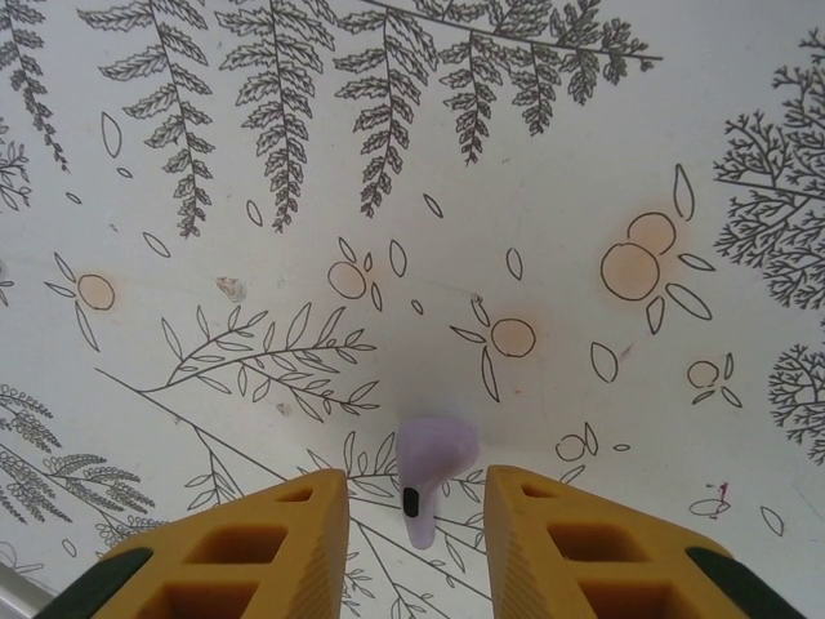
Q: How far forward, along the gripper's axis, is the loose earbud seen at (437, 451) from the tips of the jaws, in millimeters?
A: 11 millimeters
